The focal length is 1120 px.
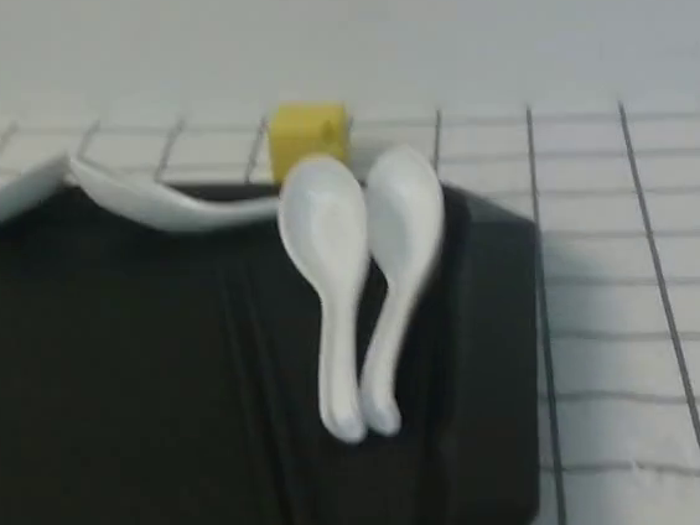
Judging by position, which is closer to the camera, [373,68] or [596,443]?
[596,443]

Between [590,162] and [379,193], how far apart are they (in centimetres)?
14.2

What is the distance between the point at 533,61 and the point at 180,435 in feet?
1.04

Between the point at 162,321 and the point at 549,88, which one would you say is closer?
the point at 162,321

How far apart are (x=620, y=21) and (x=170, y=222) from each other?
0.854 ft

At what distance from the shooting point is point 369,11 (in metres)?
0.60

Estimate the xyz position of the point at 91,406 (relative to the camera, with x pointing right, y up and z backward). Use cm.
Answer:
(-9.4, -5.3, -40.3)

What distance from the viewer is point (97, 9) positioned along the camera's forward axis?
60.5cm

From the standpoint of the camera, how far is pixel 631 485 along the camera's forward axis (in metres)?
0.37

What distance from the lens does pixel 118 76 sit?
623 millimetres

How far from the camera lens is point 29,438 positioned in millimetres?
390

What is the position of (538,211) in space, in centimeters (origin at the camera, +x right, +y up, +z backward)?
(8.7, 2.3, -52.7)

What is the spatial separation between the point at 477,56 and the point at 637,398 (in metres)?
0.26

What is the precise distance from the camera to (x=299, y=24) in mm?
606

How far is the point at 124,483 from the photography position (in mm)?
368

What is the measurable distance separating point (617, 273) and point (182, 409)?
19.5 cm

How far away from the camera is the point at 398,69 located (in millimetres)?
615

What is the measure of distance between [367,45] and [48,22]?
0.564 ft

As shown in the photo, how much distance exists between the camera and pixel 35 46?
61.7 centimetres

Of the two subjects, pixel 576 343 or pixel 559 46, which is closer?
pixel 576 343

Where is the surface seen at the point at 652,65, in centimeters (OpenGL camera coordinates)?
(15.8, 10.3, -60.6)
